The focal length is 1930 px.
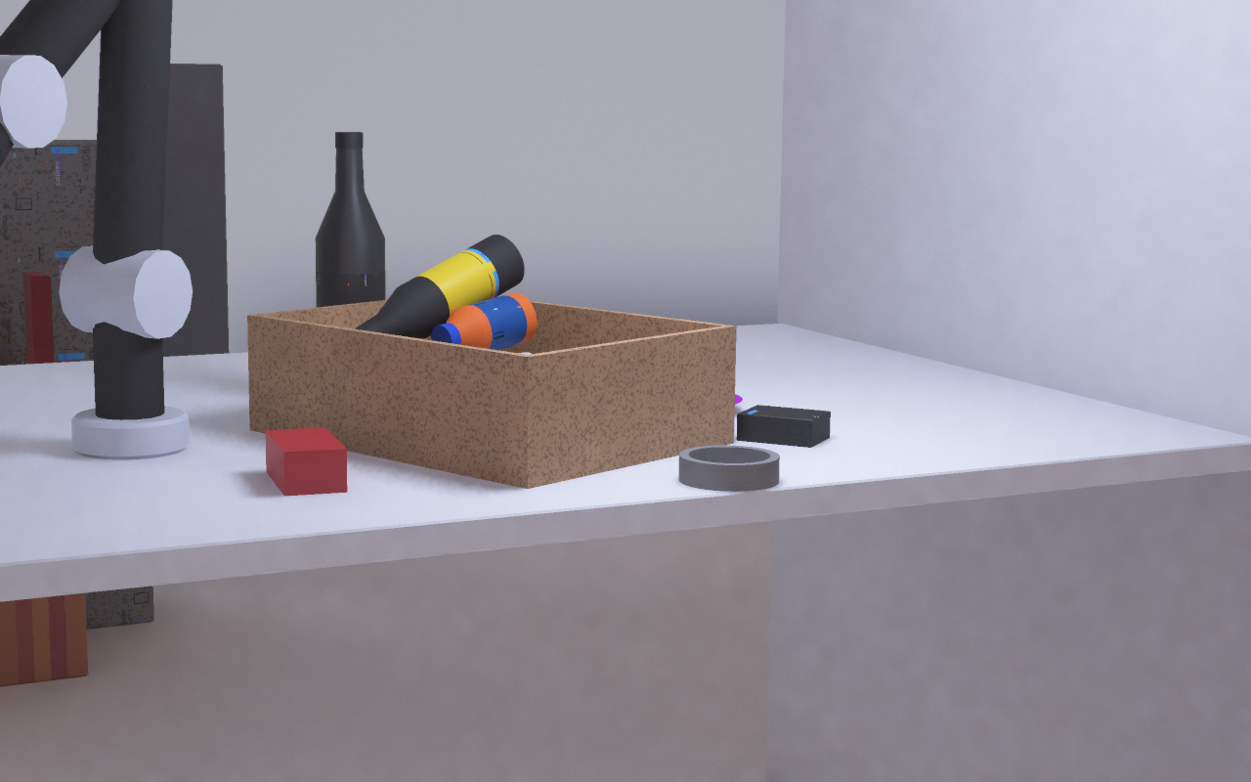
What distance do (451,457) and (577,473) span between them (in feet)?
0.392

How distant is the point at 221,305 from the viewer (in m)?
4.204

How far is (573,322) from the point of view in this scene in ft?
6.806

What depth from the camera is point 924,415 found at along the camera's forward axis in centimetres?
212.8

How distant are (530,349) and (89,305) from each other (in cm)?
49.6

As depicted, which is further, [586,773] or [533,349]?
[586,773]

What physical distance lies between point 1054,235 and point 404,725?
1483 millimetres

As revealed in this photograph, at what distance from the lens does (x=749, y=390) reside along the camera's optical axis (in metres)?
2.281

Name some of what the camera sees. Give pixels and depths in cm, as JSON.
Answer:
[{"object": "block", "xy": [306, 461], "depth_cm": 169.8}]

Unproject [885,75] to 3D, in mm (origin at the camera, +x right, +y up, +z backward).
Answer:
(350, 423, -2595)

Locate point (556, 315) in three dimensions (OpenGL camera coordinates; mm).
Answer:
(-75, 82, -2090)

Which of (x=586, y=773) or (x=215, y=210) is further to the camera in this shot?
(x=215, y=210)

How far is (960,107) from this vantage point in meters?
2.450

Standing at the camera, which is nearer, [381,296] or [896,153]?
[381,296]

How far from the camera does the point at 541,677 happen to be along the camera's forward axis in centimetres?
349.1

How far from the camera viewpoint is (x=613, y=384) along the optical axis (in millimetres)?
1809

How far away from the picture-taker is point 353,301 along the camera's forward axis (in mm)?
2098

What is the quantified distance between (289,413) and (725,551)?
8.376 ft
